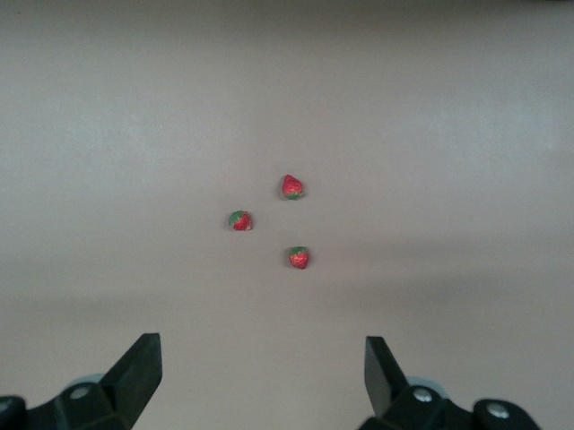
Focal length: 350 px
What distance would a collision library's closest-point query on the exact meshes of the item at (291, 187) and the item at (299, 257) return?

Around 0.07 m.

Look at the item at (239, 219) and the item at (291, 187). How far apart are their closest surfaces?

Around 0.06 m.

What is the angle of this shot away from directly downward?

Around 7 degrees.

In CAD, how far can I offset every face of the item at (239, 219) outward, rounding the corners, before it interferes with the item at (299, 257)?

Around 0.07 m.

